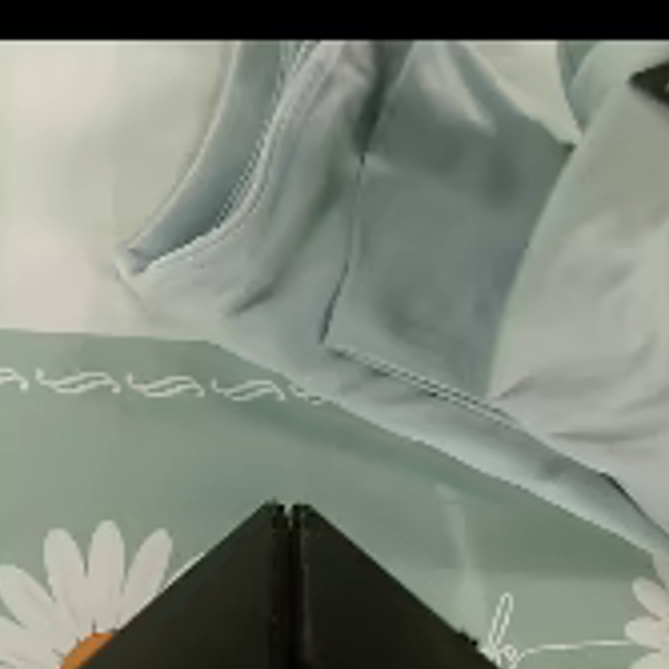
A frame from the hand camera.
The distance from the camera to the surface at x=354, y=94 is 42.2 cm.
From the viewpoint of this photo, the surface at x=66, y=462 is 36.3 cm away.
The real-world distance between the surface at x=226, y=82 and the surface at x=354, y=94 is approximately 5.5 cm.
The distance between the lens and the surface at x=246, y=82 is 41.5 cm.
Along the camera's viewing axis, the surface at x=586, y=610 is 46.2 cm out.
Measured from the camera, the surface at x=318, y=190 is 41.4 cm away.
